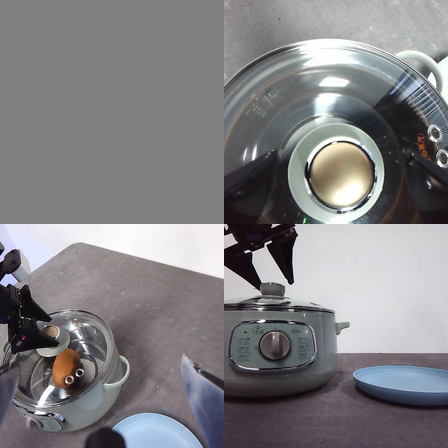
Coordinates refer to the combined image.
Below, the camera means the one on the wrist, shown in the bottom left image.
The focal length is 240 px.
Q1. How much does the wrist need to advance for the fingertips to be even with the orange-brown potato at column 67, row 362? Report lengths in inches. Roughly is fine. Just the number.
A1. 13

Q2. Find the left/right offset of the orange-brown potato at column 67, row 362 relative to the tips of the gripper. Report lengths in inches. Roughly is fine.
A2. left by 3

